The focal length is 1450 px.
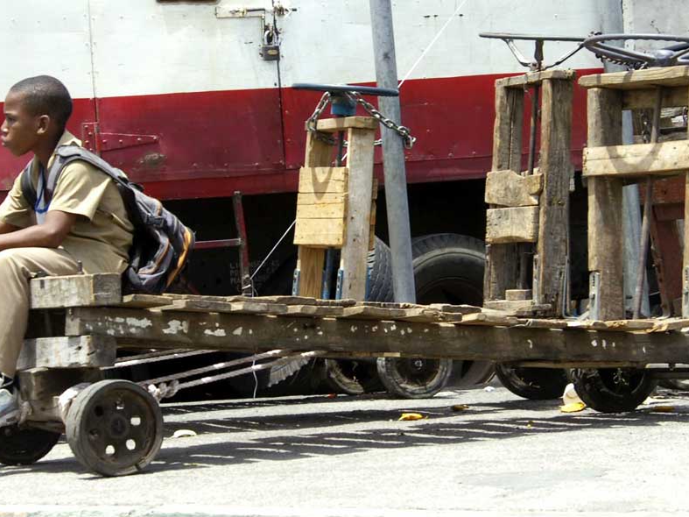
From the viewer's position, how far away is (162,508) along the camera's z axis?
4.87 meters

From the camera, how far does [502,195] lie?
8350 mm

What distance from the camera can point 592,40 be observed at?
25.2ft

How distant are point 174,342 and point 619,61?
3315 mm

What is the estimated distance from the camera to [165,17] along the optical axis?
392 inches

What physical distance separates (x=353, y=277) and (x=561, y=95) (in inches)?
69.6

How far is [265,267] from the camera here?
10.8m

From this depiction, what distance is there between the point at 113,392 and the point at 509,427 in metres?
2.53

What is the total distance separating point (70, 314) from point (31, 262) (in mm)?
305

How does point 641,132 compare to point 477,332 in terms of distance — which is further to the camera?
point 641,132

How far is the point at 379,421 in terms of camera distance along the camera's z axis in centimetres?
830

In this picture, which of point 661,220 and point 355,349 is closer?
point 355,349

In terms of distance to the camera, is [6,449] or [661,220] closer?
[6,449]

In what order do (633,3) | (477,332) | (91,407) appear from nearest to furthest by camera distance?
1. (91,407)
2. (477,332)
3. (633,3)

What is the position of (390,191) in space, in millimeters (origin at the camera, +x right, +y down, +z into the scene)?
(302, -445, 9623)

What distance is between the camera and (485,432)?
7.34 meters

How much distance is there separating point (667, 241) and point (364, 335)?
2980mm

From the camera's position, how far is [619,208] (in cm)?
794

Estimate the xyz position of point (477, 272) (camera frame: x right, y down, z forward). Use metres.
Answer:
(1.00, 0.11, 10.91)

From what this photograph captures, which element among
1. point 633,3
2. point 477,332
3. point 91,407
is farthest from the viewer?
point 633,3

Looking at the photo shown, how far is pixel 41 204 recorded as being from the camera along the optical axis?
6.46 meters

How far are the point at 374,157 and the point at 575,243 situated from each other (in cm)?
228

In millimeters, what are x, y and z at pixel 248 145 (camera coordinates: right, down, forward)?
(-672, -785, 10101)
